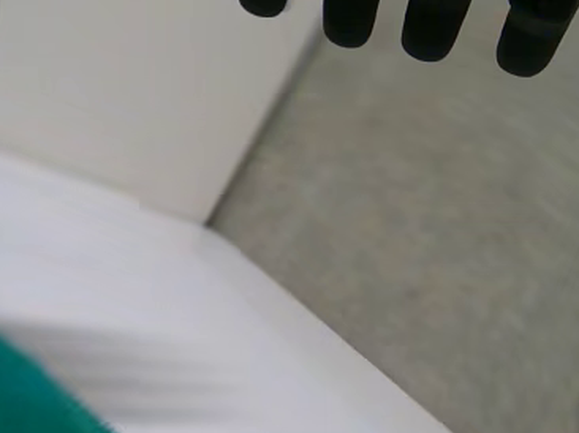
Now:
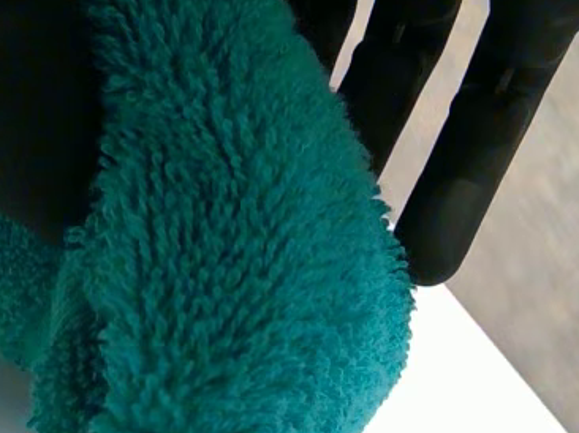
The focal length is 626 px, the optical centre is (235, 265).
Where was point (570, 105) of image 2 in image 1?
[514, 239]
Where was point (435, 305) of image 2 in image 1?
out of view
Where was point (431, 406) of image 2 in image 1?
out of view
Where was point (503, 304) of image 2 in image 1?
out of view
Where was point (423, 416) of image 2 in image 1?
out of view
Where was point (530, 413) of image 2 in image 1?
out of view
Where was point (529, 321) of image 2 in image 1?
out of view
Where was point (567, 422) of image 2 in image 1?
out of view
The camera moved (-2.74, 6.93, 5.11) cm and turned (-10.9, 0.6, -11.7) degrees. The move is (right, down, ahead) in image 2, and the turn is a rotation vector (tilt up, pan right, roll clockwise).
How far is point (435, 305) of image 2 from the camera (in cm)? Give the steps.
In image 1: out of view, so can't triangulate
Depth by eye ≈ 54.5 cm
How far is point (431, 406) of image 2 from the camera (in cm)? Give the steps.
In image 1: out of view, so can't triangulate
Depth by eye ≈ 34.0 cm
